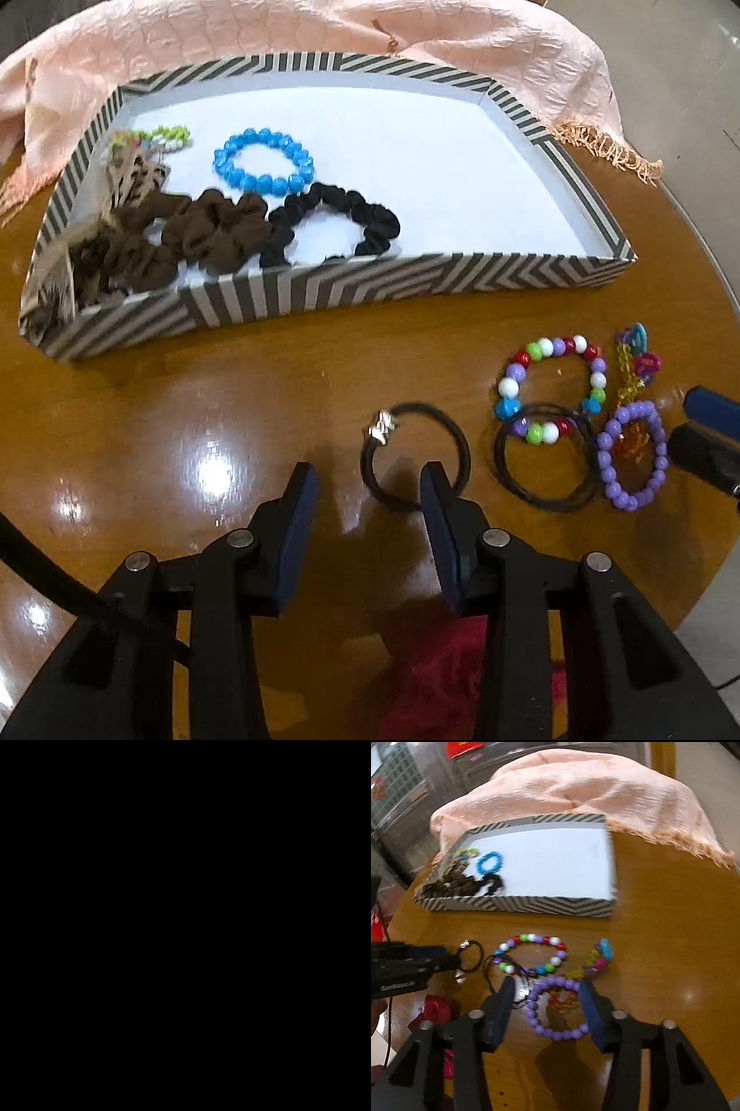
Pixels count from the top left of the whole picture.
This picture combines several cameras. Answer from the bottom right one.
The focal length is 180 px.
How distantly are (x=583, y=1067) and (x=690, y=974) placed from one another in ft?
0.505

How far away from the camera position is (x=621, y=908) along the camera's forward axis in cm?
21.0

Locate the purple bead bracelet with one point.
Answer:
[556, 1009]

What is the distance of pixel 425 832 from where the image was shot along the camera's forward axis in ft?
2.301

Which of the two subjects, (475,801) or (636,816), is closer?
(636,816)

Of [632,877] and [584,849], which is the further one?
[584,849]

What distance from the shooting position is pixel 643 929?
0.624 feet

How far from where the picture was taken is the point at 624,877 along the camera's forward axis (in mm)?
238

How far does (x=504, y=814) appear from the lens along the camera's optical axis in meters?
0.379

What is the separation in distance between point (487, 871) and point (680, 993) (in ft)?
1.104

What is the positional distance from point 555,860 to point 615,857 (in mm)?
101

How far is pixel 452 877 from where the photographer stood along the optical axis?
0.276m

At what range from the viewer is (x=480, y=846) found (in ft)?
1.148

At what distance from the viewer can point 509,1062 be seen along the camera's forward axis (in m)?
0.134

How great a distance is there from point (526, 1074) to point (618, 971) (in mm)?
145

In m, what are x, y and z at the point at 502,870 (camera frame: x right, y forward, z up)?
(-0.090, 0.284, 0.100)

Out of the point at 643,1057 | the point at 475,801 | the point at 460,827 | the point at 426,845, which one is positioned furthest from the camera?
the point at 426,845

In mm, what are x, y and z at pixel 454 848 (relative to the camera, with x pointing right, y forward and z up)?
(-231, 325, 186)
